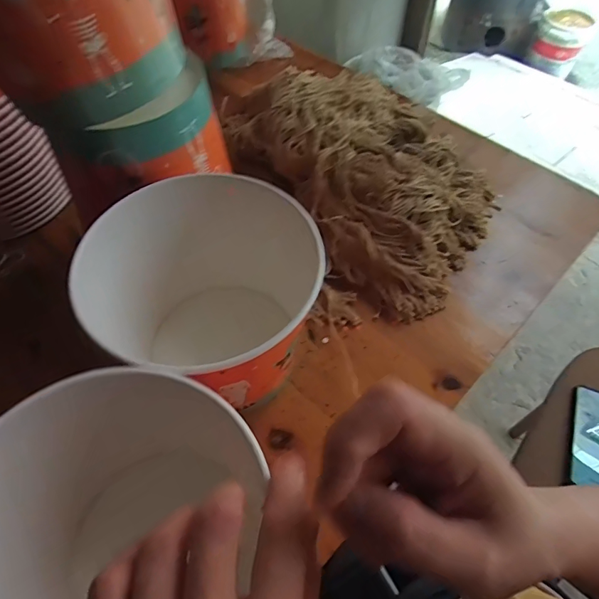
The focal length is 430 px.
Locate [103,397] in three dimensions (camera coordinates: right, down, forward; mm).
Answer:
(-135, 68, 297)

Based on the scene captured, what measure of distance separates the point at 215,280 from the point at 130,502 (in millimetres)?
192

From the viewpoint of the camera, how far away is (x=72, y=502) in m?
0.268

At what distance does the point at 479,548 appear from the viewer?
15.1 cm

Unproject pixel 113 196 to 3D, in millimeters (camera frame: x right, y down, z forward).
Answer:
(-146, -81, 339)

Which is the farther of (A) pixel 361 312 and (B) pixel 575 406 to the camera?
(B) pixel 575 406

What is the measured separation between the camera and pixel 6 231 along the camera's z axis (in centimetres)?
43.6

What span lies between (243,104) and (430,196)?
310 mm

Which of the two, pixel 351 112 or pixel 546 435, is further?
pixel 546 435

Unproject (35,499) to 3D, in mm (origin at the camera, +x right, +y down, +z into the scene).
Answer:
(-157, 119, 256)

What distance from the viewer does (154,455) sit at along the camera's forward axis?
30.2 cm

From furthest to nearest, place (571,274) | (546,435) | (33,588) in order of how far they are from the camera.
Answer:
(571,274), (546,435), (33,588)

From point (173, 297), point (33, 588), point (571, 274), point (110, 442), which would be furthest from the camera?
point (571, 274)

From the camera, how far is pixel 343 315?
0.413 meters

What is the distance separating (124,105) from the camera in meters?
0.291

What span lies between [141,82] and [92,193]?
0.345 feet

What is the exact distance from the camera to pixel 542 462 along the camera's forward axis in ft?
2.113

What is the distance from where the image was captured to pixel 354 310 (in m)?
0.424

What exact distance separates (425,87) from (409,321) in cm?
99.9

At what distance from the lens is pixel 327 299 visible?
416mm

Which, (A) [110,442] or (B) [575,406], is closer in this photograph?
(A) [110,442]

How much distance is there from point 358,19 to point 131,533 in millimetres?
1382

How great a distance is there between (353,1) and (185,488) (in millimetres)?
1314
